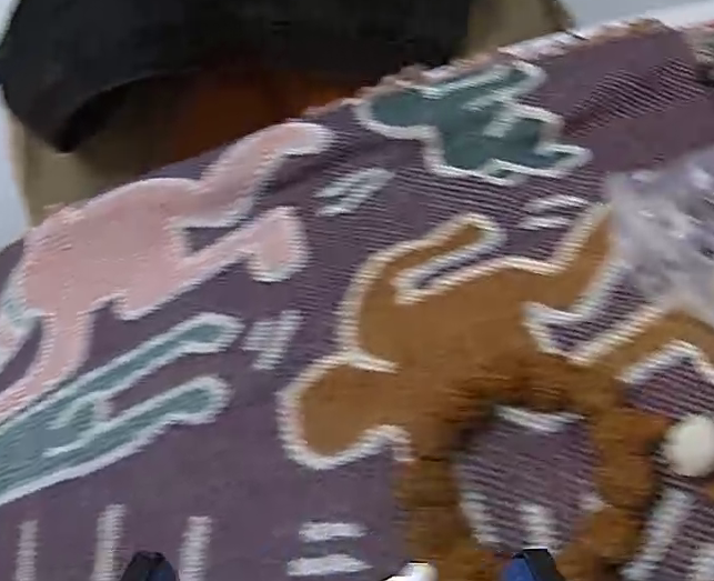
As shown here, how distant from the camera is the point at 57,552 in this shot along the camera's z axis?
0.257 metres

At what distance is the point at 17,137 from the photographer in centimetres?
58.0

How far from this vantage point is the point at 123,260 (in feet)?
1.275

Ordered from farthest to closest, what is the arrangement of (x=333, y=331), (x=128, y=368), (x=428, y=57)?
(x=428, y=57) → (x=128, y=368) → (x=333, y=331)

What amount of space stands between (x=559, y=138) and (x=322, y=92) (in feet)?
1.214

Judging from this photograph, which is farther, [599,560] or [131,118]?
[131,118]

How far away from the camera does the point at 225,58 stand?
1.906 ft

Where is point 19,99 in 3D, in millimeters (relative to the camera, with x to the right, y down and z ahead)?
(-296, -180, 542)

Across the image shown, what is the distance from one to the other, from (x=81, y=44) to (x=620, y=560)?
21.87 inches

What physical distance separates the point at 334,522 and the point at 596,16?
147.4 centimetres

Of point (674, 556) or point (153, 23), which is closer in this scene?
point (674, 556)

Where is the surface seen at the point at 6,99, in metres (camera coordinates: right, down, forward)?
(-0.317, -0.186, 0.554)

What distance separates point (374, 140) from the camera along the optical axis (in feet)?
1.226

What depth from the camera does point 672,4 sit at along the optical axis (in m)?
1.058

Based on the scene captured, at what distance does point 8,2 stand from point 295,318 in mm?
1484

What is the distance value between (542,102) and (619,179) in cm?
12.8

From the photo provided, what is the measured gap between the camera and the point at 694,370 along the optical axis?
0.223m

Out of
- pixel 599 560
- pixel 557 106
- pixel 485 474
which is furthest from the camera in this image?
pixel 557 106

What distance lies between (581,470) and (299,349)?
13.3 centimetres

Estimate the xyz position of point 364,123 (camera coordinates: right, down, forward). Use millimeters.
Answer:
(5, -94, 378)

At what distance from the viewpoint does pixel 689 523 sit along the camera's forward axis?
185 mm

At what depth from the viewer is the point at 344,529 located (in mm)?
225

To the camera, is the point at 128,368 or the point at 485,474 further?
the point at 128,368
